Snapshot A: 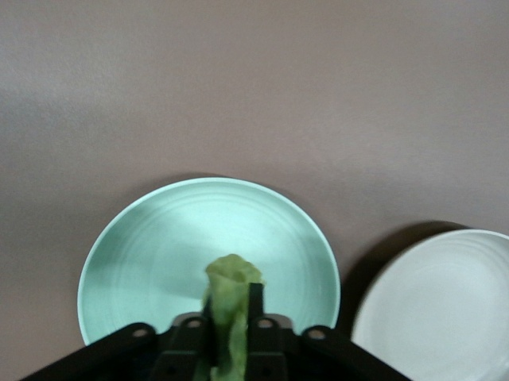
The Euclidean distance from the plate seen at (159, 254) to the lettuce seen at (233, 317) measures 137 mm.
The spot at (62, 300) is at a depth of 251 mm.
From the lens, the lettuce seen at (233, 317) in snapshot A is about 126 mm away.
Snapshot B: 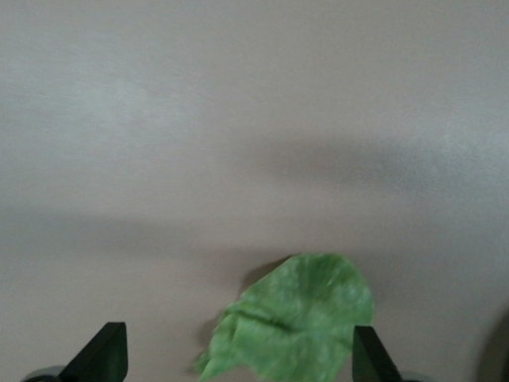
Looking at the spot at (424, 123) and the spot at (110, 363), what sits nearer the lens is the spot at (110, 363).
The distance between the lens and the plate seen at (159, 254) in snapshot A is 246 mm.
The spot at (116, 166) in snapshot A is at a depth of 241 mm.
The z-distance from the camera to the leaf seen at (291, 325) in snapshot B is 295 mm.
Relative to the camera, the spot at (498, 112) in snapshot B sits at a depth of 286 mm.
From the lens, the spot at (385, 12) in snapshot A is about 252 mm away.
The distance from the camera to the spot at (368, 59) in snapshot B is 279 mm.
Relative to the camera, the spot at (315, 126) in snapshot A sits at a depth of 258 mm.
